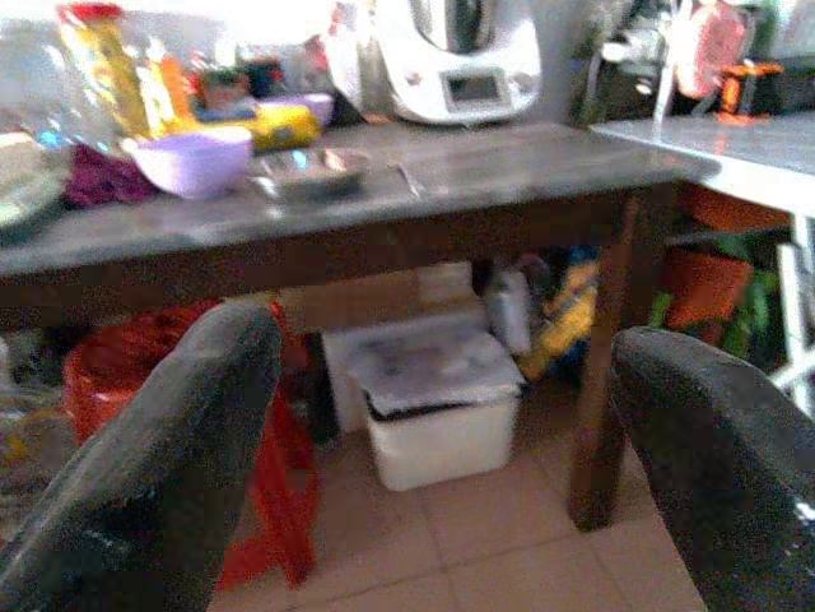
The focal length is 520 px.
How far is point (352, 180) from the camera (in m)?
0.57
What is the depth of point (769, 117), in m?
0.87
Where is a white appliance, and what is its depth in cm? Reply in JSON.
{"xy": [448, 60], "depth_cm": 91.8}
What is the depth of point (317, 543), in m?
1.00
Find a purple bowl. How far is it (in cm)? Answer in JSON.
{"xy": [321, 102], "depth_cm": 95.2}
